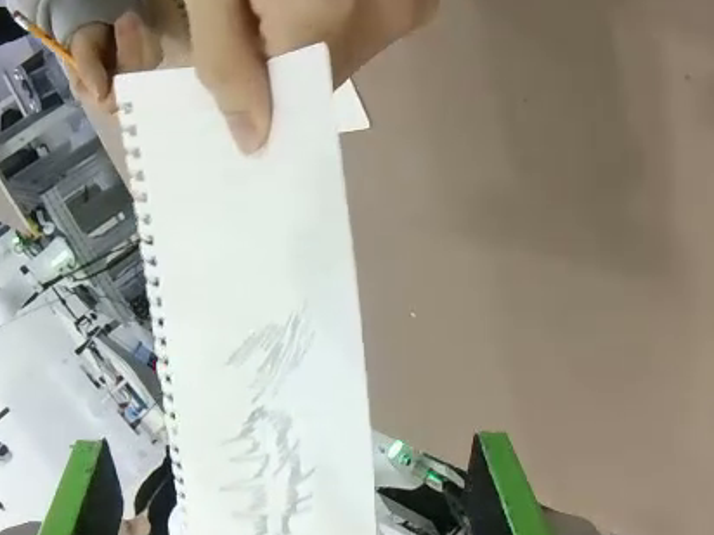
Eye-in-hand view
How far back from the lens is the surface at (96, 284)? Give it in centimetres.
223.4 cm.
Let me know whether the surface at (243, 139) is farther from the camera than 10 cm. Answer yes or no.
Yes.
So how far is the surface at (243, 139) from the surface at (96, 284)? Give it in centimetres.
225.9 cm.
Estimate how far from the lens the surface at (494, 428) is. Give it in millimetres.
514 mm.
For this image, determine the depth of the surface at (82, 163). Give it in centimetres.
227.4 cm.
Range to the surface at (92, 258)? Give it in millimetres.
2180 mm.
